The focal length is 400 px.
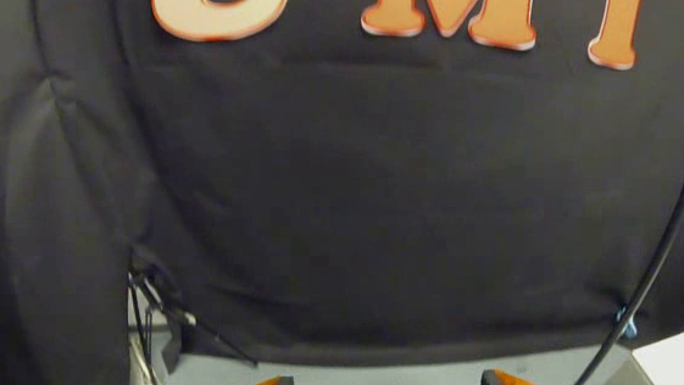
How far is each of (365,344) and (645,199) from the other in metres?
0.951

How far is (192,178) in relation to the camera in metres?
0.863

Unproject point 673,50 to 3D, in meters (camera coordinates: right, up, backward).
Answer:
(0.693, 0.369, -0.556)

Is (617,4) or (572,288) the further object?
(572,288)

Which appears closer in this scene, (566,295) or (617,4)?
(617,4)

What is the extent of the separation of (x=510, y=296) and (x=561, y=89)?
0.646 m

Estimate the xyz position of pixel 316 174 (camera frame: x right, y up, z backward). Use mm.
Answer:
(-58, 45, -871)

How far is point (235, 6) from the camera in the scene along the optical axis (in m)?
0.662

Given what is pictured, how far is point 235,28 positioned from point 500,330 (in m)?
1.148

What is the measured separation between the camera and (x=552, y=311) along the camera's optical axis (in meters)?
0.973

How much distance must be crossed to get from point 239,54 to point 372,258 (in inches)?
25.32

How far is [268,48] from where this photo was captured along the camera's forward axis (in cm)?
71.8

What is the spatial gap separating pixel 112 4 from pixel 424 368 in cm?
139.9

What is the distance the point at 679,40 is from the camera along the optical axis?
1.768ft

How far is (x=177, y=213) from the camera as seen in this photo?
919mm

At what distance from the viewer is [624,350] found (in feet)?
3.237

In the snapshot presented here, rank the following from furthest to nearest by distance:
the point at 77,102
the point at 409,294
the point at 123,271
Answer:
the point at 409,294, the point at 123,271, the point at 77,102

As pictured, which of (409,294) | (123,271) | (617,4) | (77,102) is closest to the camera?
(617,4)

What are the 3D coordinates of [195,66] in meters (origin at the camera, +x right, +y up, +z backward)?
(-0.306, 0.294, -0.727)

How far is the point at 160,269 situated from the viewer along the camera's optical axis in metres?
0.960

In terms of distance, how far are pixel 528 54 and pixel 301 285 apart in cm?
85.7

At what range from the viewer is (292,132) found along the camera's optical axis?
0.816 m

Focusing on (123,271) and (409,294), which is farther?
(409,294)
